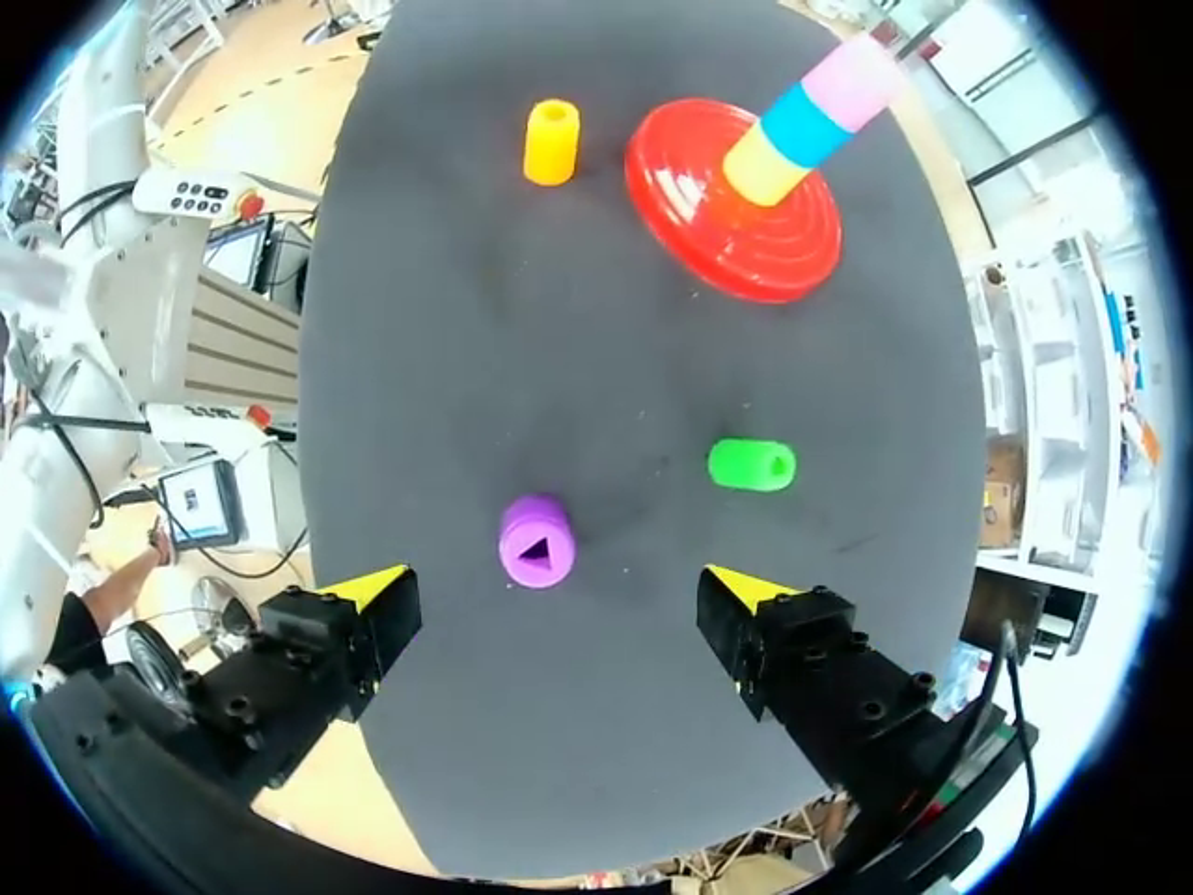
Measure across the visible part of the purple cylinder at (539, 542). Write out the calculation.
Actual size ≈ 3.2 cm
Edges: (498, 542), (575, 542)
Size in the image = 575 − 498 = 77 px
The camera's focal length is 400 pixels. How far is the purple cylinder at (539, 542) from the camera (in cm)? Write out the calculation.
Distance = focal length × actual size / size in the image = 400 × 3.2 / 77 = 16.6 cm
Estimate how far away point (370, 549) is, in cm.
20.2
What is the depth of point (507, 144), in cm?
21.2
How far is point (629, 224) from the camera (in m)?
0.221
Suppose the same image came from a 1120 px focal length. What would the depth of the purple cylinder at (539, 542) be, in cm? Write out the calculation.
Distance = focal length × actual size / size in the image = 1120 × 3.2 / 77 = 46.5 cm
